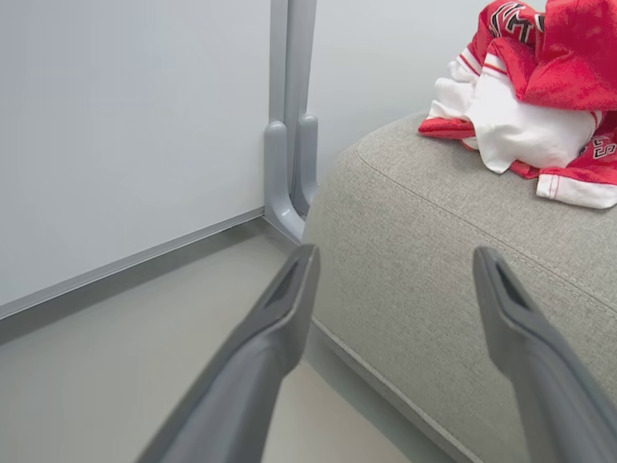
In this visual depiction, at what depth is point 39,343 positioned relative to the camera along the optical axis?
58.8 centimetres

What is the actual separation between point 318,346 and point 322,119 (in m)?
0.42

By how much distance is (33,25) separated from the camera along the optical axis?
1.411 ft

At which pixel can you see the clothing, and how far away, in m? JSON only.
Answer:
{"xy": [558, 101], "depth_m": 0.298}

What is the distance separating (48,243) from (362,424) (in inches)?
18.51

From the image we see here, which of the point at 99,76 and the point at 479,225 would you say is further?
the point at 99,76

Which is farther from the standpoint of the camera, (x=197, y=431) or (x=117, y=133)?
(x=117, y=133)

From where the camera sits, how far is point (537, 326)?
0.07 metres

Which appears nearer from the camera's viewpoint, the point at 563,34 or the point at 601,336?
the point at 601,336

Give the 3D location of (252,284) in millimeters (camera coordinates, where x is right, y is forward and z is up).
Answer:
(-95, 699, -94)

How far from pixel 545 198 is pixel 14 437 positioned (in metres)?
0.64

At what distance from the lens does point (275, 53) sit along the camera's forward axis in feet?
2.01

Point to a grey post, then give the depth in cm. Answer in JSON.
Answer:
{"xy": [290, 124], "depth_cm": 69.8}

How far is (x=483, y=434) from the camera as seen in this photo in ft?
1.09

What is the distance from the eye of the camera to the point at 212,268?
0.73 metres

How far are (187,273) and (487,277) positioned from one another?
67.5 centimetres

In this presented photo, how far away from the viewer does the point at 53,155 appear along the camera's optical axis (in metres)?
0.50

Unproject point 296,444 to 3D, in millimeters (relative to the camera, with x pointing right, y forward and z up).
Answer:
(-17, 482, -275)

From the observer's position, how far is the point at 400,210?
359 millimetres
